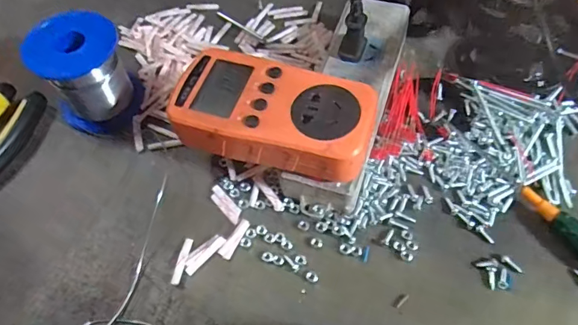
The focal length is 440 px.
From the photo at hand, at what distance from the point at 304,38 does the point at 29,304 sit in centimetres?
28.2

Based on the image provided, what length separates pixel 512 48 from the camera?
14.34 inches

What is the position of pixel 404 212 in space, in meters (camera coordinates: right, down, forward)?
(0.077, 0.033, 0.297)

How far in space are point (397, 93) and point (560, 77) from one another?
0.130 m

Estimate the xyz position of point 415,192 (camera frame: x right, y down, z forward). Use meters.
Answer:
(0.087, 0.021, 0.305)

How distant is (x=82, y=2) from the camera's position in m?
0.417

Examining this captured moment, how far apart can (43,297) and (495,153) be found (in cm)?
31.6

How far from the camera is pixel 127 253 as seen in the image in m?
0.294

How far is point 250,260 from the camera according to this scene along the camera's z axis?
0.287 meters

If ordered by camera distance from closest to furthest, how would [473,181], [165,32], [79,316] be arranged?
[79,316] < [473,181] < [165,32]

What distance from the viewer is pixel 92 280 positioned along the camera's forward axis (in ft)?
0.937

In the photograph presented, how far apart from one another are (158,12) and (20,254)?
23.0 centimetres

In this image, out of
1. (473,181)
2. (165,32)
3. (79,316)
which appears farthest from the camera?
(165,32)

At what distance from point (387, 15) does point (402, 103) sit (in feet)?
0.245

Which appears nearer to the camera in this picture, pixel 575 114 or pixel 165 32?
pixel 575 114

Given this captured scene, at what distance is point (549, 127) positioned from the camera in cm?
32.2

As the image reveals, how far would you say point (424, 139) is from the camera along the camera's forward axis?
320mm

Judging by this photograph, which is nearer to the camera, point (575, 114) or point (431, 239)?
point (431, 239)

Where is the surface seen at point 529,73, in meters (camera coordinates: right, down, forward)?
(0.189, -0.070, 0.349)

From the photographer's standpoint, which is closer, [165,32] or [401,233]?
[401,233]

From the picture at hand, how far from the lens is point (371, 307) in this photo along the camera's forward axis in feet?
0.886

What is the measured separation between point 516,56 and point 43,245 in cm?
38.1

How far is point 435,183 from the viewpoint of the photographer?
309mm
